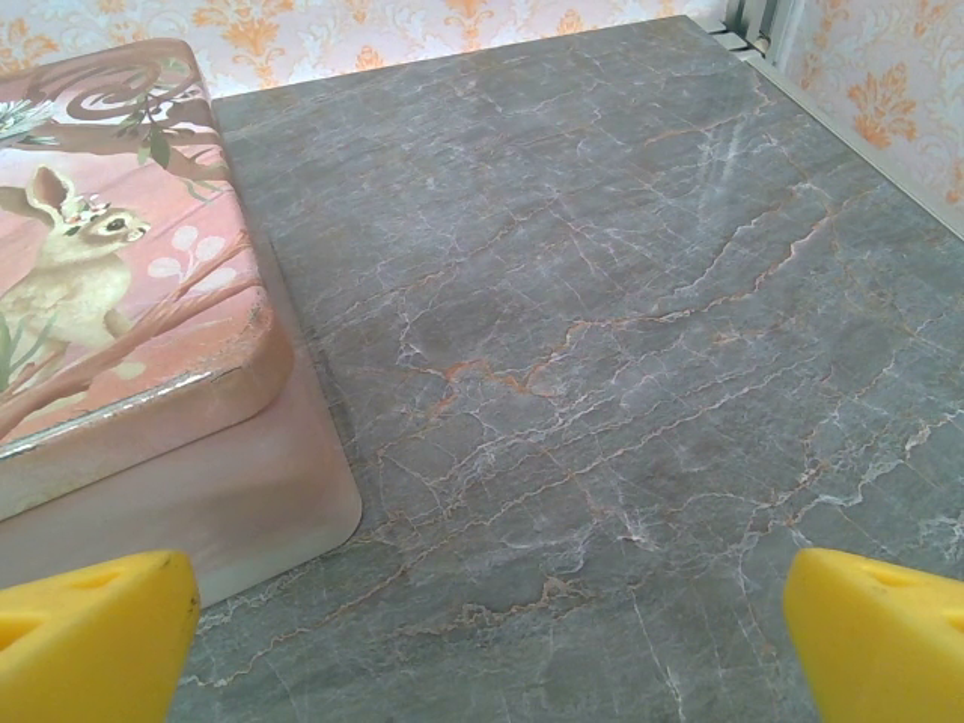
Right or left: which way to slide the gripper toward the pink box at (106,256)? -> Hmm, left.
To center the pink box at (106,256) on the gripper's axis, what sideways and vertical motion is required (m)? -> It's 0.085 meters left and 0.036 meters up.
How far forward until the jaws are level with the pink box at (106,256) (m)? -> About 0.058 meters, forward only.
